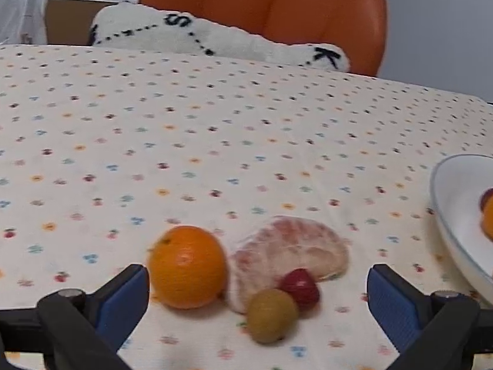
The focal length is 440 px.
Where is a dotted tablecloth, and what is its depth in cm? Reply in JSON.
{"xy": [159, 152], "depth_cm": 33.3}
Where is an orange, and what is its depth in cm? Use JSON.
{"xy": [187, 266], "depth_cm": 20.7}
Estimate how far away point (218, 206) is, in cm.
29.8
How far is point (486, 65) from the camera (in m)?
1.224
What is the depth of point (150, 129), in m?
0.358
